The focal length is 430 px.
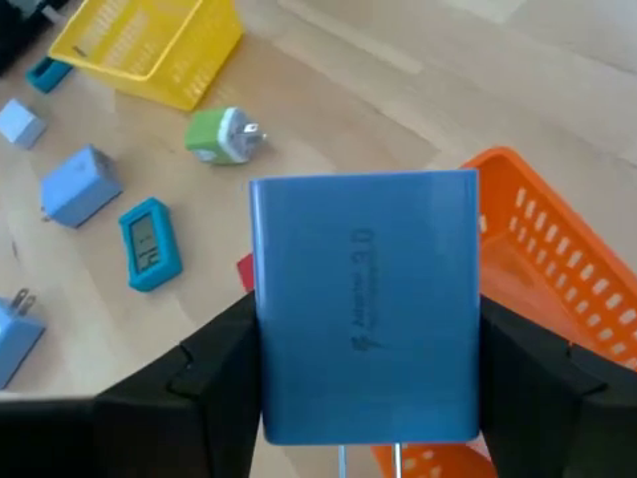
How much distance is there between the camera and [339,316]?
81 millimetres

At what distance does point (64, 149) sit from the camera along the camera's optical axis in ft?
1.374

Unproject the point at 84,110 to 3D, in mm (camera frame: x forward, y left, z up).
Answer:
(432, 234, 128)

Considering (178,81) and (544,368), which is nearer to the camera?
(544,368)

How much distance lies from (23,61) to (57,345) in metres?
0.393

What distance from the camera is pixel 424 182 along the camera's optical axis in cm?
7.6

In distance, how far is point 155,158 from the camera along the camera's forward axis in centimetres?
36.0

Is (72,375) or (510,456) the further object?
(72,375)

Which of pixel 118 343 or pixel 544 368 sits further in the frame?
pixel 118 343

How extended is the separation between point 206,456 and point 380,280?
40 mm

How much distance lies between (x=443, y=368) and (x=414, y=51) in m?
0.268

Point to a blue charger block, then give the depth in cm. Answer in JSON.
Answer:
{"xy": [365, 319], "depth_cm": 8.0}

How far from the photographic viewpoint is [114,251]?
0.337 meters

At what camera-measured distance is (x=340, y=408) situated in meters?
0.081

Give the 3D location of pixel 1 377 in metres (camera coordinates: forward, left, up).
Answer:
(0.322, 0.235, -0.103)

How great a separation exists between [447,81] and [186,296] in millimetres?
223

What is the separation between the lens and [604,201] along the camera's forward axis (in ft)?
0.694

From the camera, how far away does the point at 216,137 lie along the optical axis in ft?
0.957
